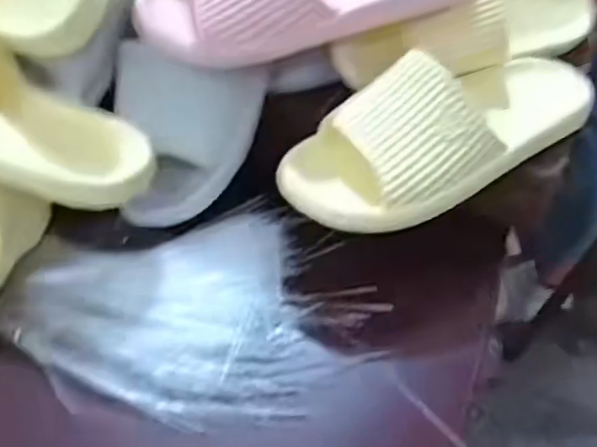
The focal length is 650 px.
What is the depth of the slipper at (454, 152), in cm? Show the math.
Edge pixels: (310, 218), (563, 61)
Real size parallel to the image plane ≈ 22.4 cm
Size in pixels = √((563 - 310)² + (218 - 61)²) = 298 px
Distance from the camera = focal length × real size / size in pixels = 650 × 22.4 / 298 = 48.9 cm
